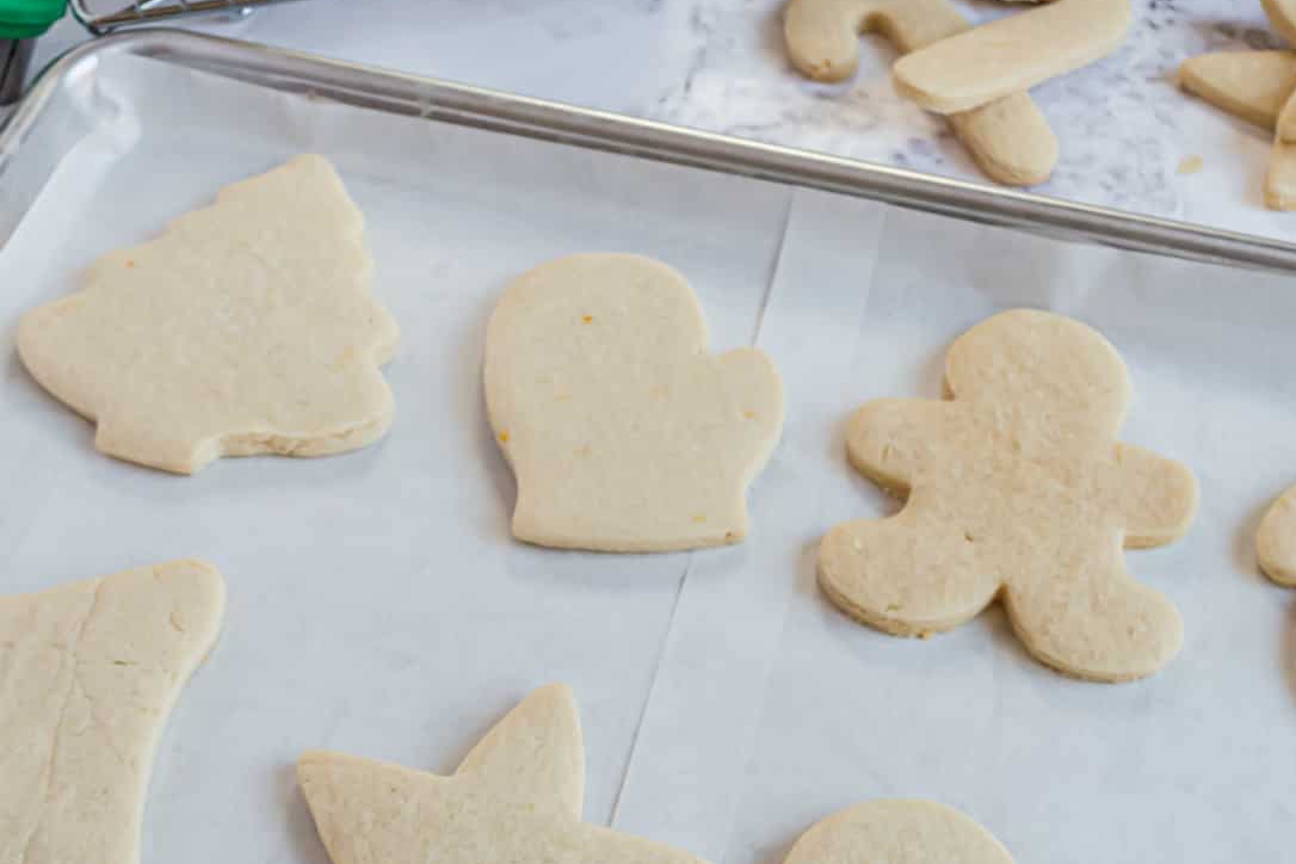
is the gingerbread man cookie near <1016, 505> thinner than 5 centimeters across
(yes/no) No
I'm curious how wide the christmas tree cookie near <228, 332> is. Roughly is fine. The span of the christmas tree cookie near <228, 332> from edge to edge is 7 centimeters.
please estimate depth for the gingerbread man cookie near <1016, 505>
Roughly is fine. From the lens, the gingerbread man cookie near <1016, 505> is about 57 centimeters away.
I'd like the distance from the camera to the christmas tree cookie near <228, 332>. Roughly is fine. The estimated depth of the christmas tree cookie near <228, 332> from the camera is 58 centimeters.
